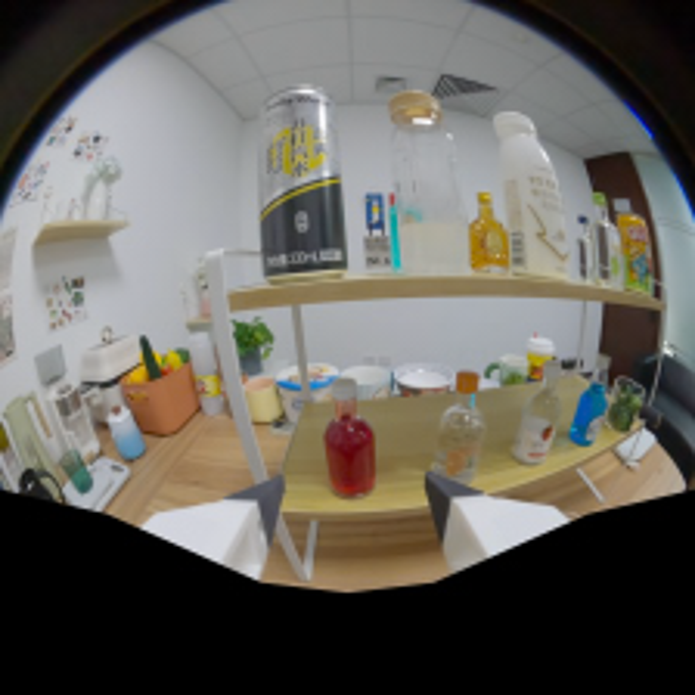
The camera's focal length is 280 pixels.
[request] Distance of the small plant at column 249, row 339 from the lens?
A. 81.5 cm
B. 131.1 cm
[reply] B
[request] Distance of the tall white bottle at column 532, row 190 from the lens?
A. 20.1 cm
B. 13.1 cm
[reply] B
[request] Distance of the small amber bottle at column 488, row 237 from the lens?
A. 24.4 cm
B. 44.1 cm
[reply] A
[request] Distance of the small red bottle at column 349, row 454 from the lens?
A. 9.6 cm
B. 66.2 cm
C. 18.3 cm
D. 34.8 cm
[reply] C
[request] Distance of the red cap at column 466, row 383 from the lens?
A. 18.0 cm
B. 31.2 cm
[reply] A
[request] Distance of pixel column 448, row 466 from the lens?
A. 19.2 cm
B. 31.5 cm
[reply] A
